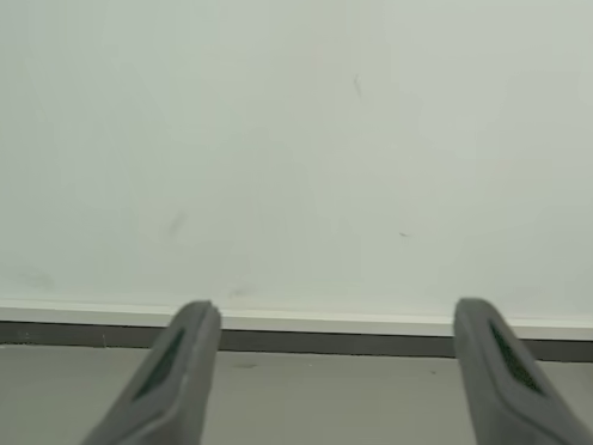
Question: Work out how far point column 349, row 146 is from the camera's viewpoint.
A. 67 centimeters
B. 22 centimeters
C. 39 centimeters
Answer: A

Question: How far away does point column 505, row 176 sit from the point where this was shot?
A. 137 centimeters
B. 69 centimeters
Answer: B

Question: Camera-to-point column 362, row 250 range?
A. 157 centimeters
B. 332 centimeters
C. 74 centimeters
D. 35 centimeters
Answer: C

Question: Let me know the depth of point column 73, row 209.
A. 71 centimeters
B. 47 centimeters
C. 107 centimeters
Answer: A

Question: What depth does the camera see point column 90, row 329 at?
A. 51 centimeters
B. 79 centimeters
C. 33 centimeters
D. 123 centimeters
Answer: B

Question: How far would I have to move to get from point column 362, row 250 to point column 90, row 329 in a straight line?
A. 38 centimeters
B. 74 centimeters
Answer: A

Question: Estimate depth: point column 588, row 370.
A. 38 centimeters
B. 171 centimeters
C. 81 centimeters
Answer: C

